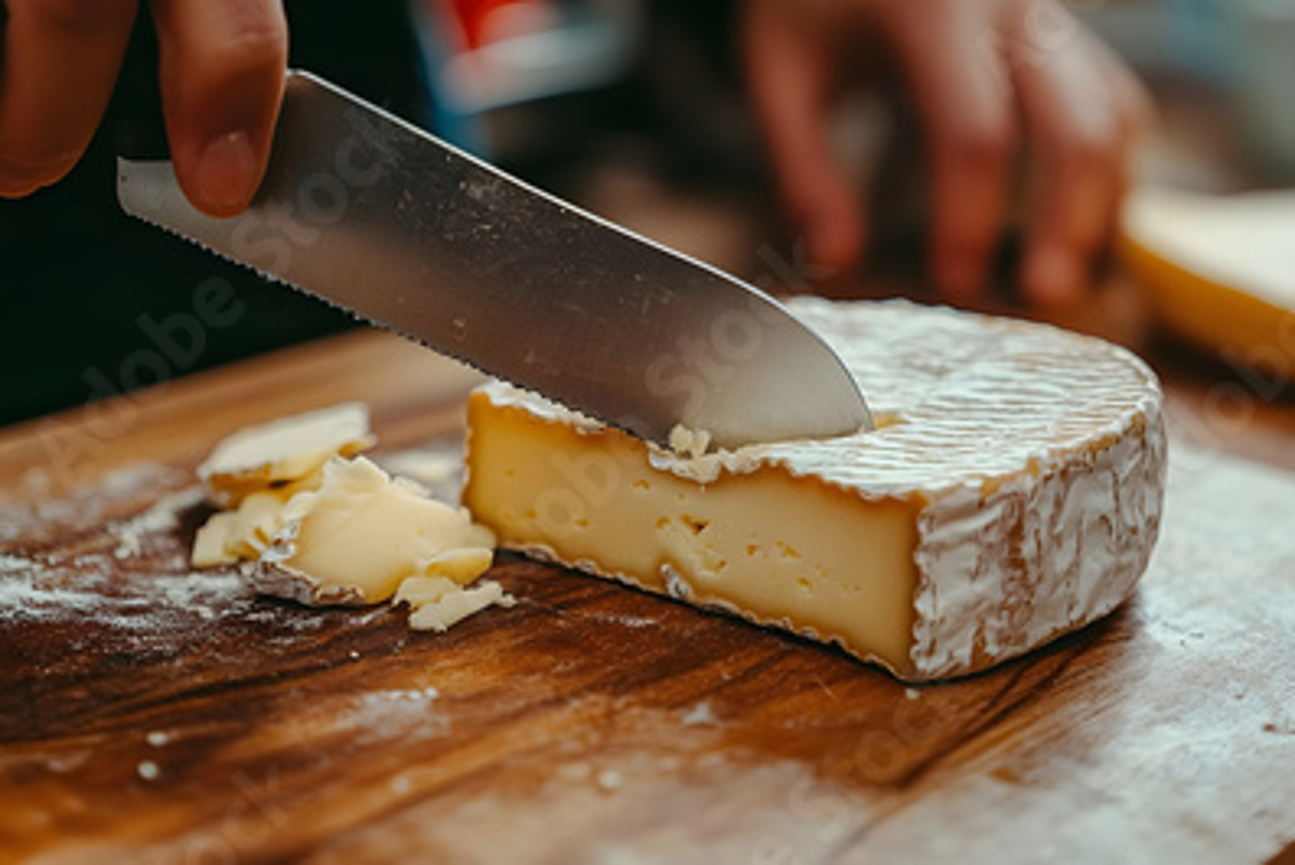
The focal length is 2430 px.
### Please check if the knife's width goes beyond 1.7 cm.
yes

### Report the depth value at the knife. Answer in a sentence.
Its depth is about 49.6 cm.

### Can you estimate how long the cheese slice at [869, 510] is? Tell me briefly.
Maybe 13.9 cm.

